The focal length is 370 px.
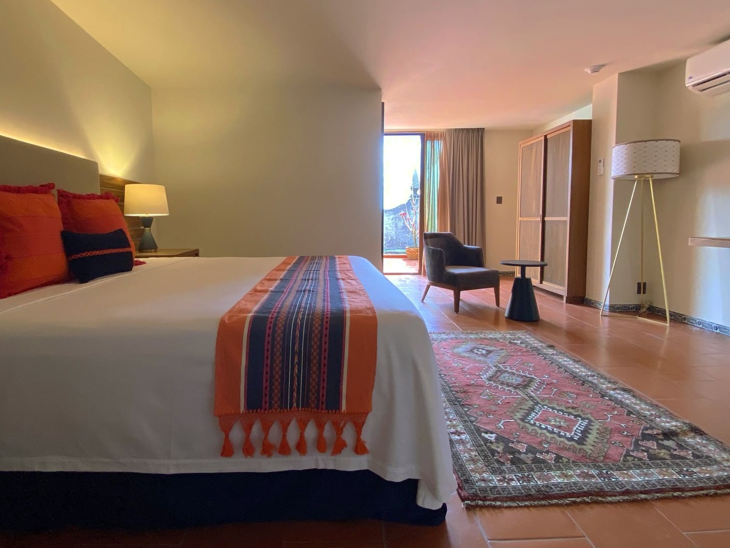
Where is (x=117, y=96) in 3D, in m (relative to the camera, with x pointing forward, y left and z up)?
(3.18, 2.28, 1.64)

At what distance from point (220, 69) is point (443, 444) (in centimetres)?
384

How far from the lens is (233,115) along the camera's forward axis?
405cm

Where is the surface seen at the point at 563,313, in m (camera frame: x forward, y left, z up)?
(4.20, -2.12, -0.40)

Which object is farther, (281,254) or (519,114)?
(519,114)

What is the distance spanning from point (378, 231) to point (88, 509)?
3.60m

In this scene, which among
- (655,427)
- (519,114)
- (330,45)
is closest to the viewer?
(655,427)

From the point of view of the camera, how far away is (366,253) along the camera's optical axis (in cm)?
442

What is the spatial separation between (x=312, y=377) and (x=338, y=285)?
60 cm

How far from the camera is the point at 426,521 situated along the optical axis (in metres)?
1.31

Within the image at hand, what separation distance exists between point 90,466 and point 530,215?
560 centimetres

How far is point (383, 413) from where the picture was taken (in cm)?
115

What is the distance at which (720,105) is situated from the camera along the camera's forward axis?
3385 mm

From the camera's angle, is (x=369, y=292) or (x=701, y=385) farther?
(x=701, y=385)

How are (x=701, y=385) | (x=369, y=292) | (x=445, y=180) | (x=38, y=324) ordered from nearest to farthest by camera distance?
(x=38, y=324) < (x=369, y=292) < (x=701, y=385) < (x=445, y=180)

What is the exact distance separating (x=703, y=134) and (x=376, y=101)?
314 centimetres

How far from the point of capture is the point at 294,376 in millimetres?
1120

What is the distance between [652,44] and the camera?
3.19 m

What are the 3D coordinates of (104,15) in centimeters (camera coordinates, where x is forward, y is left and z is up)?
(247, 190, 188)

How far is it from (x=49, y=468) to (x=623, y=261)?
4840mm

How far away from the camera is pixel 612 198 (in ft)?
13.5

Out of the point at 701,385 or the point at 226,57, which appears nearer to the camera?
the point at 701,385

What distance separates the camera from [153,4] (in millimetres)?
2365
